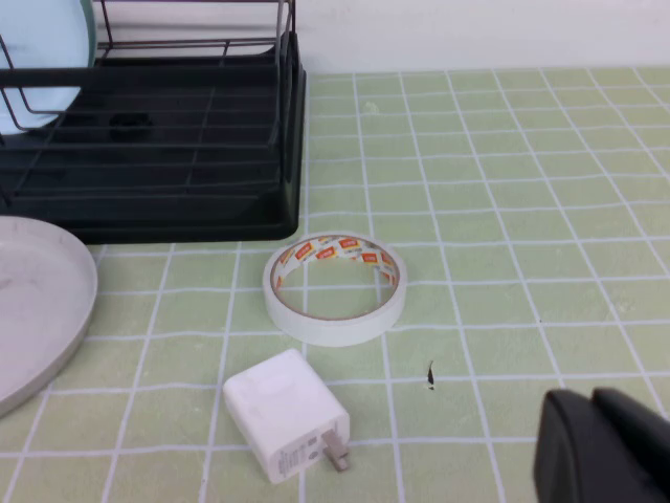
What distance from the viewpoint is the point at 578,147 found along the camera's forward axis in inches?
23.79

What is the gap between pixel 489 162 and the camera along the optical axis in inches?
22.96

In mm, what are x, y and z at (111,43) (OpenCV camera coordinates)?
(-247, -249, 716)

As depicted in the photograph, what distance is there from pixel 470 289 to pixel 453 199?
11.2 cm

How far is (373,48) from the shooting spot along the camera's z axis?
2.379ft

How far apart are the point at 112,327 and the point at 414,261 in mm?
219

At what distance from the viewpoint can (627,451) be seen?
93mm

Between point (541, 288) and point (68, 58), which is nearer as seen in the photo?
point (541, 288)

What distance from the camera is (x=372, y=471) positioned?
13.57 inches

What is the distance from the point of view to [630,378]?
0.395m

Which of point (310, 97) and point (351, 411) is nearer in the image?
point (351, 411)

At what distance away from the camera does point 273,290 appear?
0.430 metres

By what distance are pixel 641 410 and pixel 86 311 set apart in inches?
14.86

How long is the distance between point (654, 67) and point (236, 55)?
482mm

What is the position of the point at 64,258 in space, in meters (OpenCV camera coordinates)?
(-0.196, -0.006, 0.467)

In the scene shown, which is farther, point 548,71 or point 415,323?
point 548,71

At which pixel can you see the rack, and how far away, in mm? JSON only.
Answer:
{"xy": [156, 157], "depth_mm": 539}

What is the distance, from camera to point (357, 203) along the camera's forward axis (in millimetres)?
535
